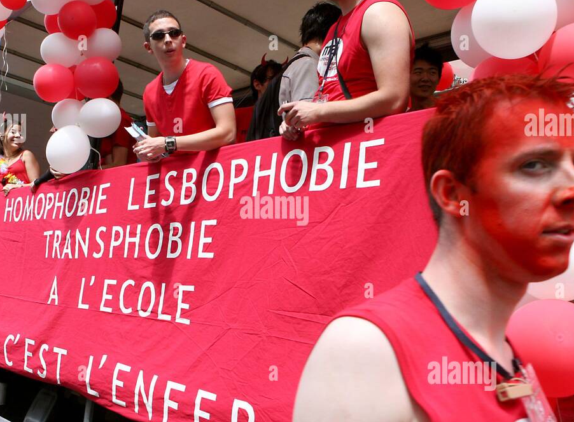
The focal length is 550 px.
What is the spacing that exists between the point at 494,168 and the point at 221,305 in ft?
5.00

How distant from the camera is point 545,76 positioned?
1.79m

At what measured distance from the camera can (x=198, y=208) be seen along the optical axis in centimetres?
250

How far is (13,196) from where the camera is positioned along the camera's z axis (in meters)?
4.15

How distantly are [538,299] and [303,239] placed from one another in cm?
81

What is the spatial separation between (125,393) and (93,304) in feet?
2.03

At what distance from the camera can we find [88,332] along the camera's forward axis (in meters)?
2.93

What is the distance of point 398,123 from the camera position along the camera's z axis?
186cm

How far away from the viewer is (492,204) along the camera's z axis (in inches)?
37.6

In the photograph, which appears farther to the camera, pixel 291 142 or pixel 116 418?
pixel 116 418

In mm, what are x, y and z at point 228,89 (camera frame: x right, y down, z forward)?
(-314, -650, 3006)

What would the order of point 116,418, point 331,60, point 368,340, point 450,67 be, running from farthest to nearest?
point 450,67 > point 116,418 > point 331,60 > point 368,340

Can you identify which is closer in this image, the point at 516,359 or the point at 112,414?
the point at 516,359

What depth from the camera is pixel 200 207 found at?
98.2 inches

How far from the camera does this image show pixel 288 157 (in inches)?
85.0

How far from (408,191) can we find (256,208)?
68 centimetres

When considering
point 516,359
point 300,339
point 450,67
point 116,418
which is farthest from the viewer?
point 450,67

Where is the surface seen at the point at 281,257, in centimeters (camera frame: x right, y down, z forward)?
(-2, 18, 209)

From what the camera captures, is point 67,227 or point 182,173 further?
point 67,227

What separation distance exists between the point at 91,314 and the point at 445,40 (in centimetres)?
451

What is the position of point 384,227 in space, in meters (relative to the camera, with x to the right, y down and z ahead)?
(0.32, 0.05, 1.82)

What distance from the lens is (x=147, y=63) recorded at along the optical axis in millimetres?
6164

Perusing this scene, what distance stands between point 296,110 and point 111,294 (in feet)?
4.96
